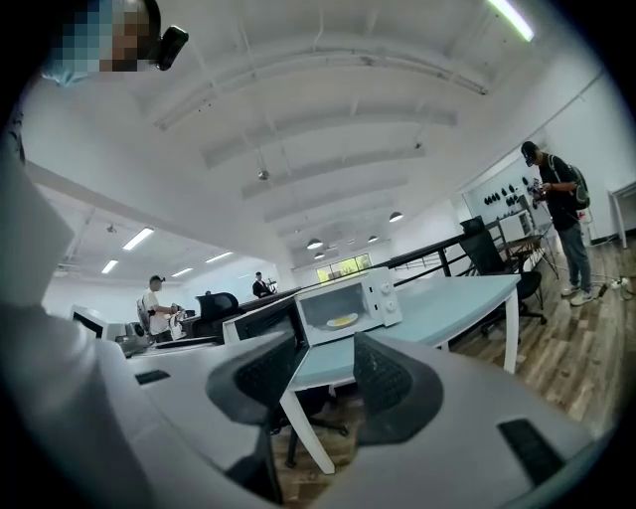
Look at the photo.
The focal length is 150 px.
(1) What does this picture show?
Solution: It shows a robot gripper's view of a microwave on a table in a large, bright workspace with a few people in it.
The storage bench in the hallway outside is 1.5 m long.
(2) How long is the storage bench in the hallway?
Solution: The storage bench is 1.5 m long.
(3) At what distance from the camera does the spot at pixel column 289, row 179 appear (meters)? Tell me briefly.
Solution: Roughly 3.46 m from the viewpoint.
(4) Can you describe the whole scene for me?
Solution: This is a wide fisheye view of a bright, white-walled room with a wood-look floor, seen from just behind a pair of dark gripper jaws. A white microwave sits on a pale blue-topped table, with office chairs nearby. Several people are around the room, including one standing on the right with a backpack and a dark cap.
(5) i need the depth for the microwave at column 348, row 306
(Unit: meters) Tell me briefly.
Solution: About 0.87 m.
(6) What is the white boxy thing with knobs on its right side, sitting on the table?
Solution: It is a microwave.
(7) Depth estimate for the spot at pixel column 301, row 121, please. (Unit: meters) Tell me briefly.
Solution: Around 2.13 m.
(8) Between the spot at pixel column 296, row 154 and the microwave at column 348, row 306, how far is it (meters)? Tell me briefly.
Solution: About 3.25 m.
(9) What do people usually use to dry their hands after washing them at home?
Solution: A towel
